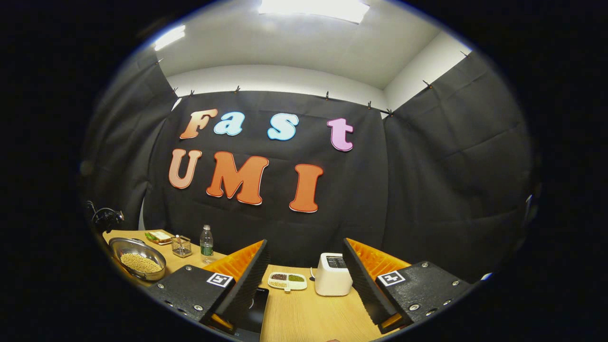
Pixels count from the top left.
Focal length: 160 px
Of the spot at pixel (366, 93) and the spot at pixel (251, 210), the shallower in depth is the spot at pixel (251, 210).
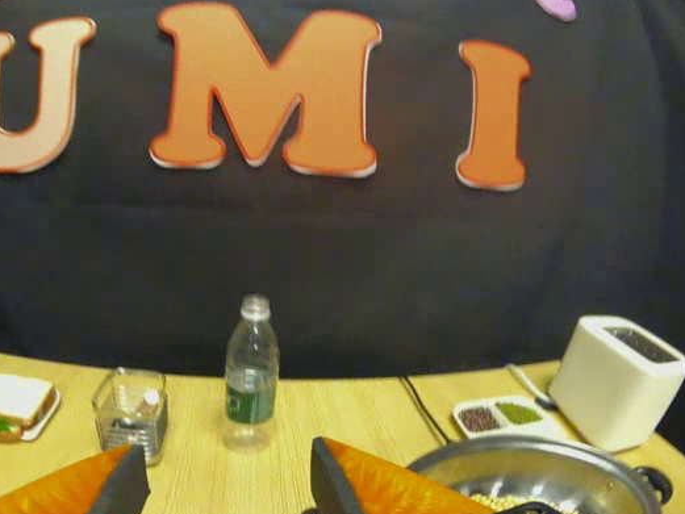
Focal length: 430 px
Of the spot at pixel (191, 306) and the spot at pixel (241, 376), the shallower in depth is the spot at pixel (241, 376).
